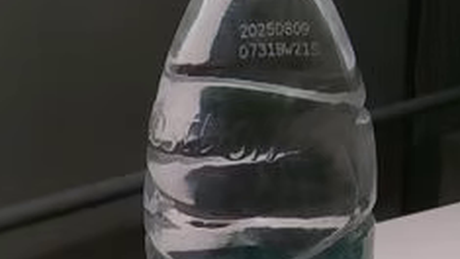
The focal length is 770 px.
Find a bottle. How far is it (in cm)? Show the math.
Pixel: (259, 191)
Opposite edges: (146, 221), (372, 232)
Size in the image = sqrt((372 - 146)^2 + (232 - 221)^2) = 226 px
True size ≈ 6.1 cm
Depth = focal length * true size / size in the image = 770 * 6.1 / 226 = 20.8 cm
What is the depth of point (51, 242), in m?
0.885
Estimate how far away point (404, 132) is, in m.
1.127
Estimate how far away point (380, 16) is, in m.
1.116
